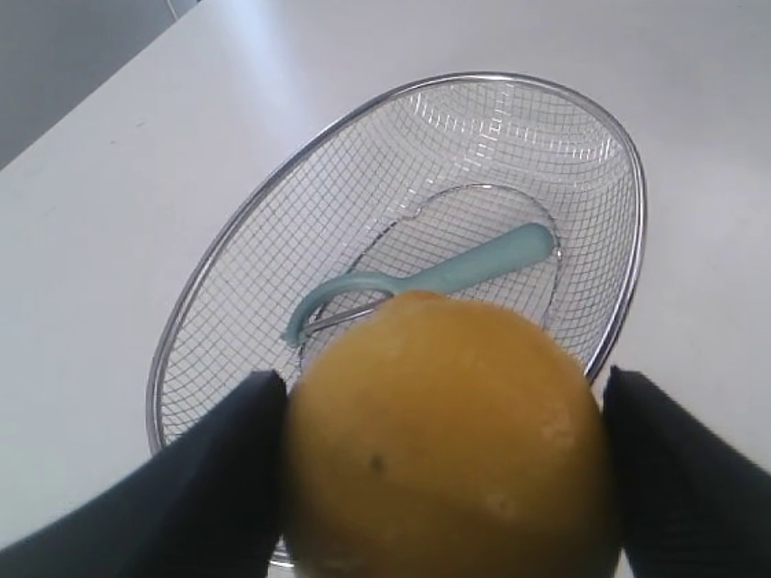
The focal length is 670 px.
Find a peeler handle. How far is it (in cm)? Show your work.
Pixel: (529, 242)
Edges: (469, 251), (483, 282)
Size in the image = sqrt((483 - 469)**2 + (282 - 251)**2) = 34 px
Actual size ~ 2.1 cm
Depth = focal length * actual size / size in the image = 670 * 2.1 / 34 = 41.4 cm
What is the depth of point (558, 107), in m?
0.421
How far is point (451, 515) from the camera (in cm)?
9.0
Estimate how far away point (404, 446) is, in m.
0.094
